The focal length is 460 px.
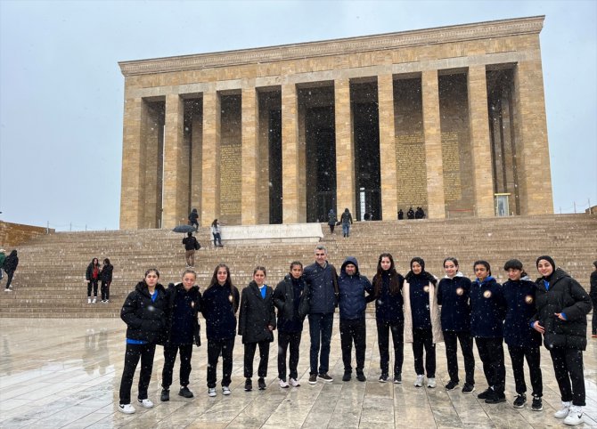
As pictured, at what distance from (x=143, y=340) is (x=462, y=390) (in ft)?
11.1

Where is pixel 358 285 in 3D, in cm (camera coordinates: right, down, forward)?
(74, 87, 568)

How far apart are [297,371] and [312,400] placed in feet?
3.30

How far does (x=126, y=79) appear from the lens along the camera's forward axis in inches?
1156

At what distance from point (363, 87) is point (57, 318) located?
2282cm

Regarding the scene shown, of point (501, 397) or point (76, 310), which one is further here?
point (76, 310)

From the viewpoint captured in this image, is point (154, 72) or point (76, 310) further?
point (154, 72)

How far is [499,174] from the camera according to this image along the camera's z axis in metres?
27.9

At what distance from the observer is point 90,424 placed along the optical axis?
162 inches

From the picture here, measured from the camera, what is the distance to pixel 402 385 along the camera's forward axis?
17.4 feet

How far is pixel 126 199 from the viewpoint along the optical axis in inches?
1102

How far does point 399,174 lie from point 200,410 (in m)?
25.3

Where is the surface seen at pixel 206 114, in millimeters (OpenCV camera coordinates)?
(-5607, -6095, 28141)

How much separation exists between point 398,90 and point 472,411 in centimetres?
2730

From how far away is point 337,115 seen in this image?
87.7 ft

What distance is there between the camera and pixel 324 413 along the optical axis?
4301mm

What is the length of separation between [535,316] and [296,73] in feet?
81.4

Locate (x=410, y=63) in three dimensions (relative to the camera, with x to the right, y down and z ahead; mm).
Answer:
(6312, -8525, 26125)

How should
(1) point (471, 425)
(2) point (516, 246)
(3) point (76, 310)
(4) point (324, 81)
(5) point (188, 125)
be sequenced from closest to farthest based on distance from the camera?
(1) point (471, 425) → (3) point (76, 310) → (2) point (516, 246) → (4) point (324, 81) → (5) point (188, 125)

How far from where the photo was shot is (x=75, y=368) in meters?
6.44

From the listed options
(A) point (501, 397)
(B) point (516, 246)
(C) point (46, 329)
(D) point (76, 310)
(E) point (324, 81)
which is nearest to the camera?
(A) point (501, 397)

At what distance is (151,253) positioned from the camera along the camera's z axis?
17.1 metres

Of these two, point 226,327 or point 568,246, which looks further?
point 568,246
